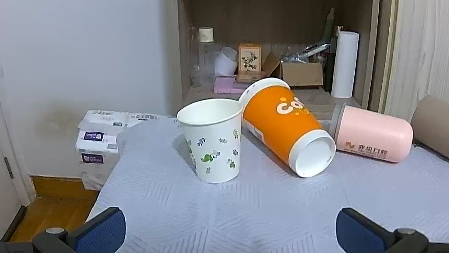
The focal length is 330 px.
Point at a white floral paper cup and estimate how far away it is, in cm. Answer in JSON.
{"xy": [212, 139], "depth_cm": 34.9}
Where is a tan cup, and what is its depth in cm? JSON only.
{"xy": [445, 127], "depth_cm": 40.6}
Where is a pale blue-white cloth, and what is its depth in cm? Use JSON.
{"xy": [267, 222], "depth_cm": 32.2}
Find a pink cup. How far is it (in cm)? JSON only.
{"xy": [372, 134], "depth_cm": 40.4}
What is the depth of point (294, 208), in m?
0.343
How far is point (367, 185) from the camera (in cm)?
37.6
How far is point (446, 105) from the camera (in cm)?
42.0
